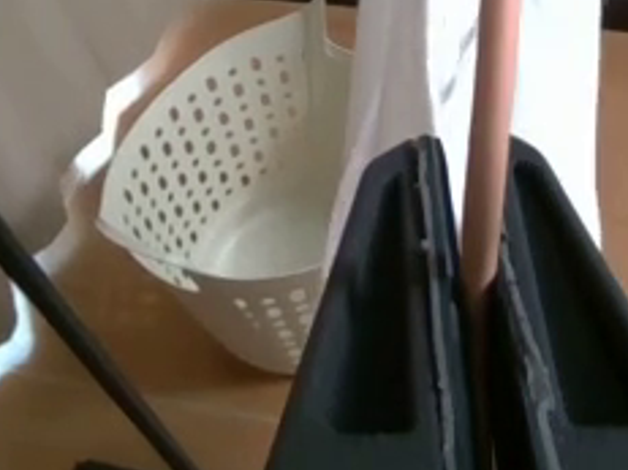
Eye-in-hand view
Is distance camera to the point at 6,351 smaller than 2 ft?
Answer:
No
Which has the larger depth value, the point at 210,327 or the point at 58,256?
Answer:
point at 58,256
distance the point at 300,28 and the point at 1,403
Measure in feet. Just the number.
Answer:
2.2
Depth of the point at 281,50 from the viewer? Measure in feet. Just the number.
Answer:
3.8
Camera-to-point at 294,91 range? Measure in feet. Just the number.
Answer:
4.0
